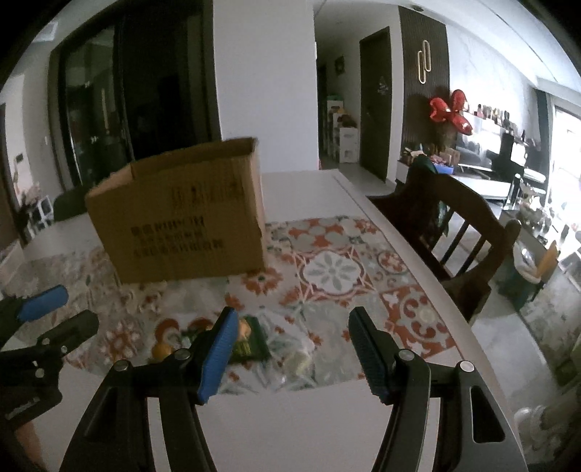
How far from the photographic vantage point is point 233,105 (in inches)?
42.63

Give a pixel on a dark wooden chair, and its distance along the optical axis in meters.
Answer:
(471, 199), 0.346 meters

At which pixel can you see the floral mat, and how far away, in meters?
(333, 269), 0.288 meters

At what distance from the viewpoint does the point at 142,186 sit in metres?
0.19

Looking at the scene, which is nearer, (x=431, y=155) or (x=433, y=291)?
(x=433, y=291)

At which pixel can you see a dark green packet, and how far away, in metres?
[254,343], 0.199 metres

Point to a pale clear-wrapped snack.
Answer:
(300, 357)

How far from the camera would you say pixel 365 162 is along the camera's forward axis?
3.07m

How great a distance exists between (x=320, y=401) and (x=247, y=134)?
136.9 cm

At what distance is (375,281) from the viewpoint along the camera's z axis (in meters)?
0.27

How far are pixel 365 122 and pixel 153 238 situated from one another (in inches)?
132.15

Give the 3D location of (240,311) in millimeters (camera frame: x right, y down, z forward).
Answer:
(-60, 68, 238)

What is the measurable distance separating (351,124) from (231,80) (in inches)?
106.38

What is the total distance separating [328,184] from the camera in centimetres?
53.2

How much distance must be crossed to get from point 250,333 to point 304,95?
1347 mm

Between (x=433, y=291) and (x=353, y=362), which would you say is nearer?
(x=353, y=362)

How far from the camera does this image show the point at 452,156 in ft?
6.05

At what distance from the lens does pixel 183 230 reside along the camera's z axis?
0.23 metres

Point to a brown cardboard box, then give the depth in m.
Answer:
(181, 218), 0.223 m

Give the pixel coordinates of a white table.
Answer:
[290, 418]

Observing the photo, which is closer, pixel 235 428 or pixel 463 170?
pixel 235 428

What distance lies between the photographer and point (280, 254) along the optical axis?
0.32m

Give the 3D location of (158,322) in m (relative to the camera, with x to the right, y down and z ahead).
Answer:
(-0.161, 0.086, 0.221)
